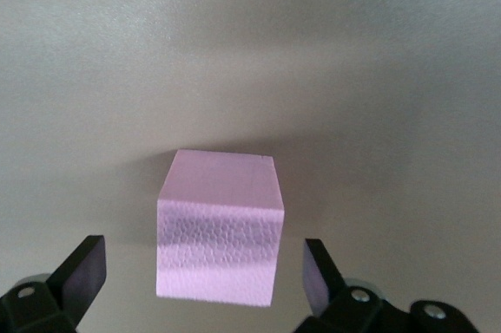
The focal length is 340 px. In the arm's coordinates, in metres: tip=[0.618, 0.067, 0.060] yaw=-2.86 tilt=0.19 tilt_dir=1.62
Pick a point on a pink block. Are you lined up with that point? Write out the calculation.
Pink block: at (220, 203)
Going straight down, the gripper lands at: (204, 255)
Error right in the image ~ 0.008 m
Error up in the image ~ 0.029 m
Image right, in the arm's axes = (cos(yaw), sin(yaw)) = (cos(-2.86), sin(-2.86)) = (-0.961, -0.278)
Image up, in the arm's axes = (-sin(yaw), cos(yaw)) = (0.278, -0.961)
Move = error right * image right + error up * image up = 0.008 * (-0.961, -0.278) + 0.029 * (0.278, -0.961) = (0.000, -0.030) m
Target = tip + move = (0.618, 0.067) + (0.000, -0.030) = (0.618, 0.037) m
Distance to move = sqrt(0.000**2 + (-0.030)**2) = 0.030 m
Lined up (within 0.02 m)? 0.030 >= 0.02, so no
